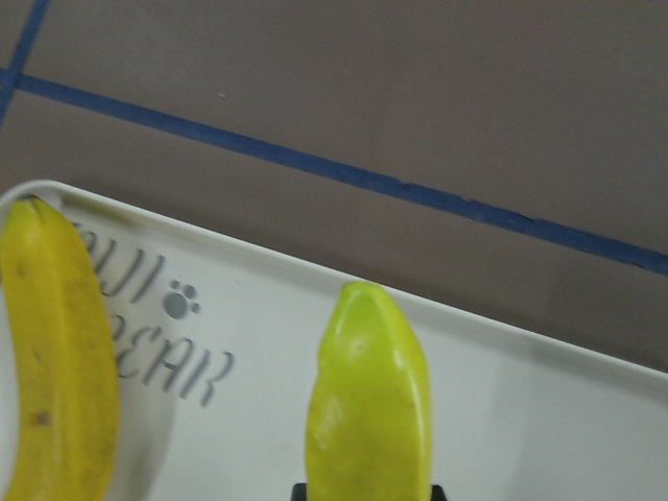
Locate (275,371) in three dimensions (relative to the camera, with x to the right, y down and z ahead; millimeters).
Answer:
(-30, 59, 242)

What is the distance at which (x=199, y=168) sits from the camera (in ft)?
0.867

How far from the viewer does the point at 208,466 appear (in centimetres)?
23.8

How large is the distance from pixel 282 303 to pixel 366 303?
9.8 cm

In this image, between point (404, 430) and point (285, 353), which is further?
point (285, 353)

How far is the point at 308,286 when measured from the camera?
0.246 metres

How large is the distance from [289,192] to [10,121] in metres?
0.171

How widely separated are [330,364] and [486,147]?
6.20 inches

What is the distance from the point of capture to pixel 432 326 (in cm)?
23.7

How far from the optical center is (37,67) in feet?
0.931

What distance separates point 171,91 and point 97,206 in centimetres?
7.6

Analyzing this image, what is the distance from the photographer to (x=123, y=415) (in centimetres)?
24.6

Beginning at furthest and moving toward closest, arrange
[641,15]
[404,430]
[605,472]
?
[641,15] → [605,472] → [404,430]

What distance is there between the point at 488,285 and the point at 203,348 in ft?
0.483

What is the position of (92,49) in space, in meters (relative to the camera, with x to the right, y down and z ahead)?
(-0.141, -0.119, 0.282)

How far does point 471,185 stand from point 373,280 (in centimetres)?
7.0

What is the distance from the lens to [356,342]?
5.83 inches

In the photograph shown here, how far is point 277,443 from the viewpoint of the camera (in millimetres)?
236

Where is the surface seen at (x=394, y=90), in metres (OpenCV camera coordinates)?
(0.032, -0.088, 0.261)

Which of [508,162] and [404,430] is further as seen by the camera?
[508,162]

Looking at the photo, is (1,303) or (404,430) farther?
(1,303)

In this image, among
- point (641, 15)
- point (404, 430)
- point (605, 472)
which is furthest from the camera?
point (641, 15)

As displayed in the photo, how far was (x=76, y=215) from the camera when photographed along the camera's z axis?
0.264m
